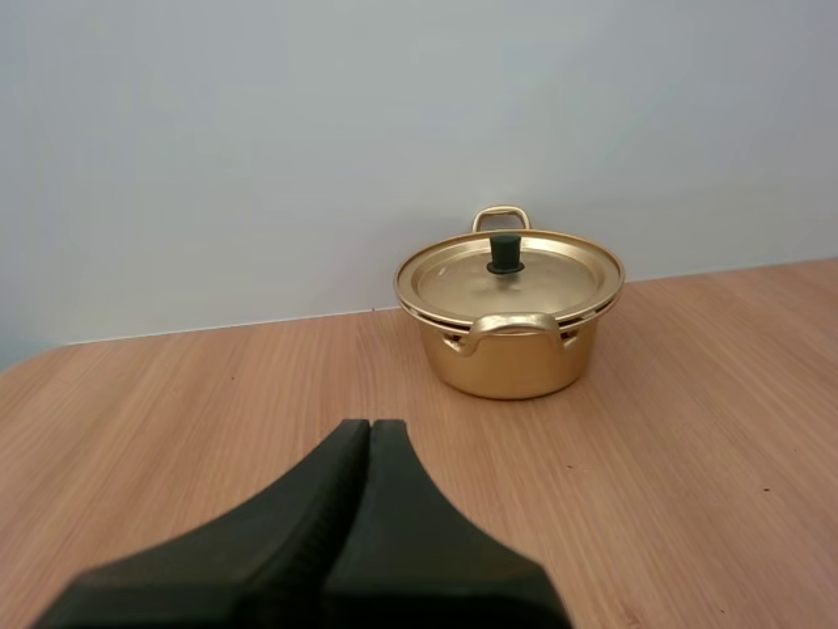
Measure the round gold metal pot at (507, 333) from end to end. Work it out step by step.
Real span ~ 15.9 cm
Edges: (407, 261), (592, 347)
Apparent span = sqrt((592 - 407)**2 + (347 - 261)**2) = 204 px
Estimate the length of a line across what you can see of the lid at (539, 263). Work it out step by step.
Real span ~ 16.8 cm
Edges: (400, 270), (619, 260)
Apparent span = sqrt((619 - 400)**2 + (270 - 260)**2) = 219 px
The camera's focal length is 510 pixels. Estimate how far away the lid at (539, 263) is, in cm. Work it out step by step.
Depth = focal length * real span / apparent span = 510 * 16.8 / 219 = 39.1 cm
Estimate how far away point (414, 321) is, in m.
0.484
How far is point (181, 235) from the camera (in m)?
0.461
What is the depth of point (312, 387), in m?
0.404
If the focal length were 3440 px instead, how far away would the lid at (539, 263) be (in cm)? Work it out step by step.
Depth = focal length * real span / apparent span = 3440 * 16.8 / 219 = 263.9 cm
